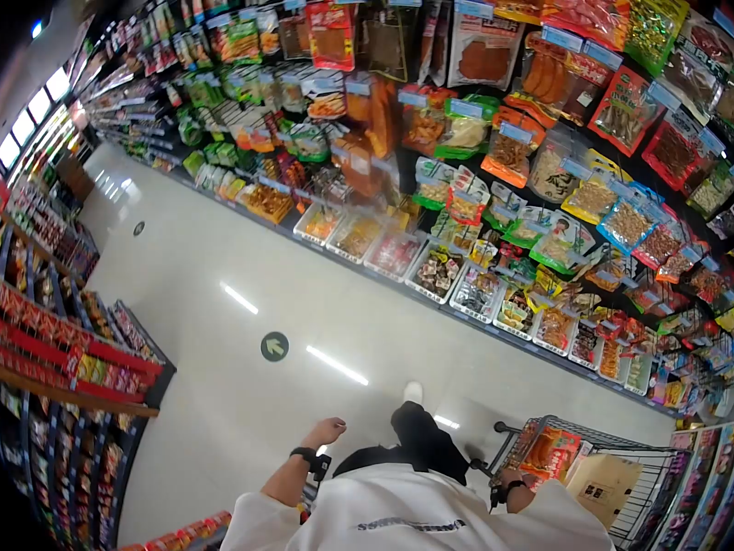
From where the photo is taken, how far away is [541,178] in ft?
2.429

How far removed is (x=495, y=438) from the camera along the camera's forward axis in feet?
3.978

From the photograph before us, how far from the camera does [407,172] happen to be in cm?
100.4

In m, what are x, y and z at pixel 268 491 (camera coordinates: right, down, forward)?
(-0.188, 0.383, 0.374)

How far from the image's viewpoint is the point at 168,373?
56.82 inches

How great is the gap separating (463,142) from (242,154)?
57.09 inches

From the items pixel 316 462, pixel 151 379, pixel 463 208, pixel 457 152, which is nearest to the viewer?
pixel 316 462

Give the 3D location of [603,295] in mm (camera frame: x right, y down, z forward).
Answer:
(1099, 93, 970)

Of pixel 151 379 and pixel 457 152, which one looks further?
pixel 151 379

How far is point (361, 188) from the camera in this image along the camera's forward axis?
4.229 feet

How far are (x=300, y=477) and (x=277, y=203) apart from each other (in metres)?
1.582

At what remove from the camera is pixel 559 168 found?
0.674m

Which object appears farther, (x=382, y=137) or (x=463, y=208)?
(x=463, y=208)

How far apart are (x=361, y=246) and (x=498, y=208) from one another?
91.7 centimetres

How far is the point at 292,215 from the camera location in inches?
69.40

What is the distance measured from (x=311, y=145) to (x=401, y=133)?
54.1cm

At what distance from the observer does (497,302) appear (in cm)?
139.6

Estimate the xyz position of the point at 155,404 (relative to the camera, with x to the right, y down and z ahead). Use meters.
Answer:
(-1.487, 0.875, 1.381)

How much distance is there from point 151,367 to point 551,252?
2.245 metres

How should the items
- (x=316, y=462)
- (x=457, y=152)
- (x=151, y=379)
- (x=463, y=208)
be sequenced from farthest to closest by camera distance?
(x=151, y=379) > (x=463, y=208) > (x=457, y=152) > (x=316, y=462)

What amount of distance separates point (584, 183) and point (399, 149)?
63.9 centimetres

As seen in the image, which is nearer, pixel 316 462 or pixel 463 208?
pixel 316 462

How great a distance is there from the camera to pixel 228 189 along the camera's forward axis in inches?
73.78
